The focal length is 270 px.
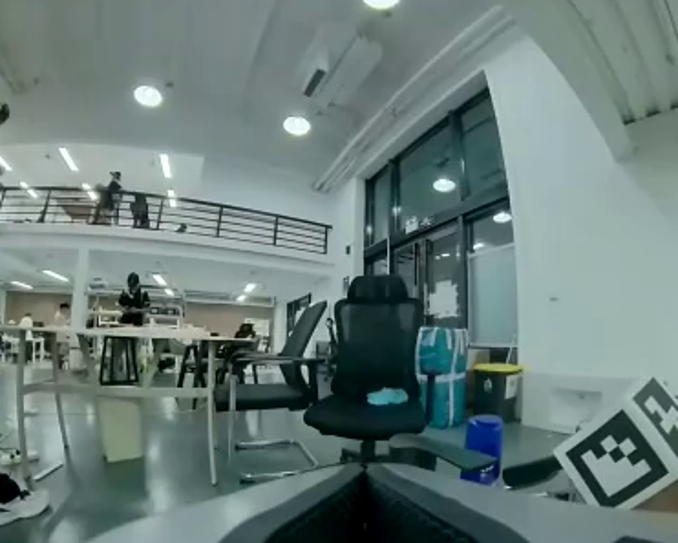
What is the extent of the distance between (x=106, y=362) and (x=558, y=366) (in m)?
5.54

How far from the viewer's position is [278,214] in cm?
618.4

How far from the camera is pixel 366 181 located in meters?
6.16

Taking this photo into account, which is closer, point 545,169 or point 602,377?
point 602,377

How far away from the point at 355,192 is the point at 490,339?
4.16m

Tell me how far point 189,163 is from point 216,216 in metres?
1.48

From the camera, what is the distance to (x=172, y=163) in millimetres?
5807

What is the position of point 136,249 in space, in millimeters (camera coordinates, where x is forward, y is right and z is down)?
(4614, -3737, -542)

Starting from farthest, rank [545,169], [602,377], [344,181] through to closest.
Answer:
[344,181] → [545,169] → [602,377]

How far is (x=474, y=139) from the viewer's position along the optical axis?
3.76 meters

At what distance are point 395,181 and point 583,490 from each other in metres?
5.54

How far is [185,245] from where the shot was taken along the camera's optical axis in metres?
5.01

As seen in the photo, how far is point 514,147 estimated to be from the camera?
8.880 ft

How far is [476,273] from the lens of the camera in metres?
3.35

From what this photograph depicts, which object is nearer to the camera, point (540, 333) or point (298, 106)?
point (540, 333)

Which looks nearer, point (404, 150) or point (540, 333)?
point (540, 333)

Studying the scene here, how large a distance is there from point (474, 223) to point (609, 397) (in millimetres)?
2657

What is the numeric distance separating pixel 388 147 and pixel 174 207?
4340mm

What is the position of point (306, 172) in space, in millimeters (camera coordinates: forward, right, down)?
(6609, -785, -2362)

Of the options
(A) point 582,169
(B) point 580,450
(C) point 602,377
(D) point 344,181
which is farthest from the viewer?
(D) point 344,181

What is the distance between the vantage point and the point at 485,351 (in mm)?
2681

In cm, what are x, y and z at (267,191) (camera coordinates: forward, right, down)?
(635.2, -162.5, -186.9)

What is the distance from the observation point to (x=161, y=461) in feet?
3.81
